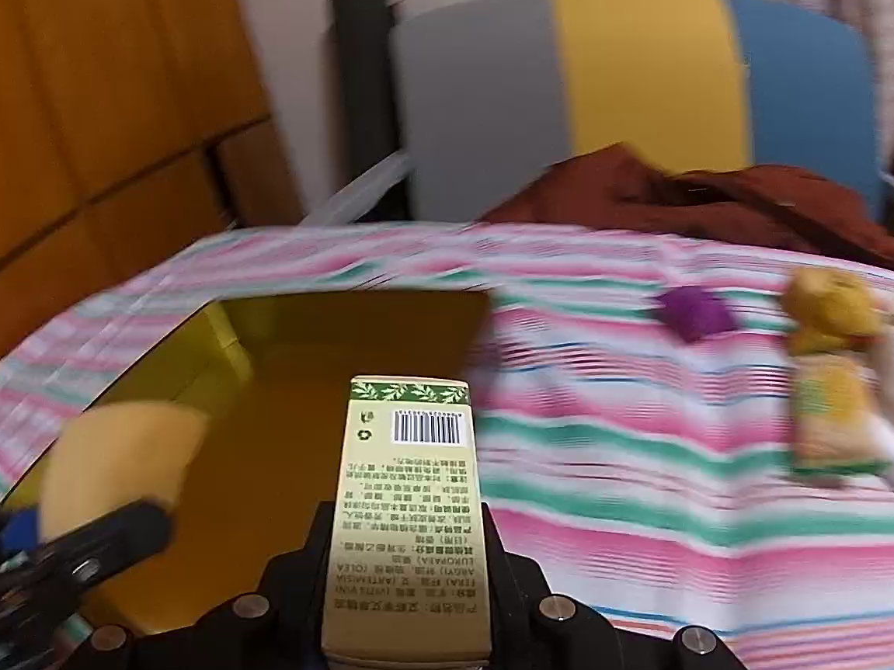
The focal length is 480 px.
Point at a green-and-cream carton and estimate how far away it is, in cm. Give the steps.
Position in the image: (407, 530)
Opposite edges: (331, 532), (483, 538)
Span in the image = √((483 − 331)² + (538 − 532)²) = 152 px
Physical span ≈ 3.0 cm
Distance from the camera = focal length × physical span ÷ span in the image = 480 × 3.0 ÷ 152 = 9.5 cm
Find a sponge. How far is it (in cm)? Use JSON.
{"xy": [116, 468], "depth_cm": 16.2}
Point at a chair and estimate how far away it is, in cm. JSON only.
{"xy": [636, 80], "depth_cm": 71.1}
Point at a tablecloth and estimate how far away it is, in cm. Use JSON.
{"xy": [636, 530], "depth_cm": 19.2}
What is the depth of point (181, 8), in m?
0.843
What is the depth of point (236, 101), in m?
1.122
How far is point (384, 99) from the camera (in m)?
1.030
